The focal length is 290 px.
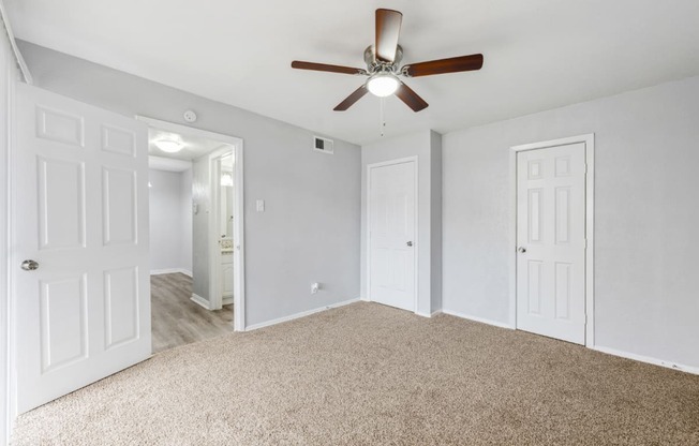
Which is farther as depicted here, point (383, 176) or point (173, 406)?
point (383, 176)

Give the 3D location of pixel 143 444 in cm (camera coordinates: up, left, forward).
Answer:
(-119, 111, 158)

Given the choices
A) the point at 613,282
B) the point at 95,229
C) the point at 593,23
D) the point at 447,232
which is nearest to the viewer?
the point at 593,23

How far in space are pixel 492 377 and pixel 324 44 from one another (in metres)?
2.74

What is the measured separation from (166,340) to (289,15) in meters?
3.11

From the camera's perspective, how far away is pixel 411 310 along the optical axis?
393cm

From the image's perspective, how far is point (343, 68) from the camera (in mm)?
1828

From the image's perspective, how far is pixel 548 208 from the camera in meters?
3.13

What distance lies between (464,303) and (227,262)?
3.35 meters

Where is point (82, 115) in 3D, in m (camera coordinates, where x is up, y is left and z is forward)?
(0.76, 1.89, 2.08)

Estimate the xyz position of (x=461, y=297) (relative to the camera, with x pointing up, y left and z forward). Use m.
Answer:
(-0.95, -1.43, 3.74)

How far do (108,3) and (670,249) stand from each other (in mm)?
4419

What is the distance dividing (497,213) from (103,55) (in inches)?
155

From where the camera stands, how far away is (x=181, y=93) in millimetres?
2732

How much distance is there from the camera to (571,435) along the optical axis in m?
1.66

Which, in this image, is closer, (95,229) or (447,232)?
(95,229)

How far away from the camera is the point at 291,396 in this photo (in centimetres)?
203

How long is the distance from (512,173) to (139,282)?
3.84 meters

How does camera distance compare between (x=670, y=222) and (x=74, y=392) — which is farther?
(x=670, y=222)

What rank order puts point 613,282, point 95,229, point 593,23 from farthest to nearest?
point 613,282 > point 95,229 > point 593,23

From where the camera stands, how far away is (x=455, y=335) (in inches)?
123

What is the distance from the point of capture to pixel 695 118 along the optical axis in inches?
94.7

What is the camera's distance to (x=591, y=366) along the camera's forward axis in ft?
8.13
